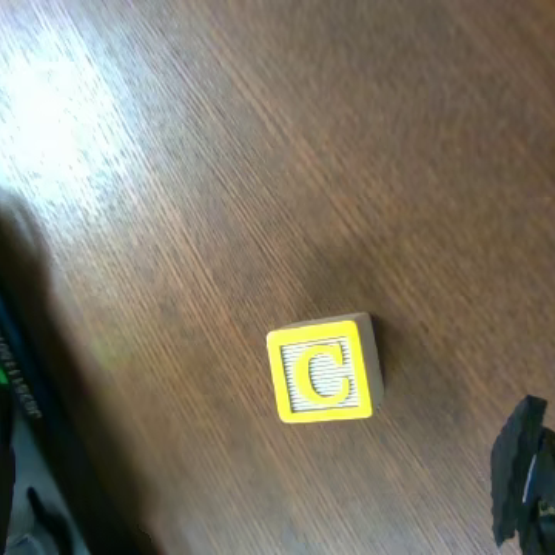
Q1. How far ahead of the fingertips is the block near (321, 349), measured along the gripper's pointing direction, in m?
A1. 0.062 m

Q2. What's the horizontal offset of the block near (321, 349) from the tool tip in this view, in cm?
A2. right 2.9 cm

